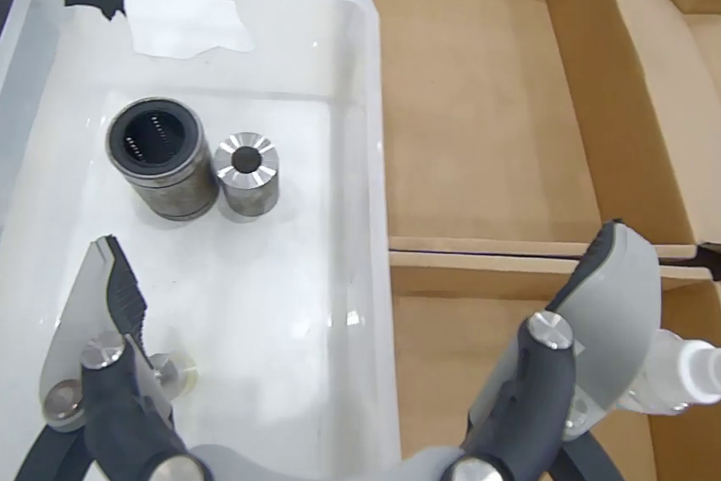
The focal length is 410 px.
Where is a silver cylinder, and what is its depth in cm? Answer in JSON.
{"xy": [247, 176], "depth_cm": 24.1}
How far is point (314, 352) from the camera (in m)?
0.260
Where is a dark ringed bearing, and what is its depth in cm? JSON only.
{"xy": [160, 169], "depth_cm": 21.6}
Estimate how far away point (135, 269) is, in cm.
26.4
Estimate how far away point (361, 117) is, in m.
0.227
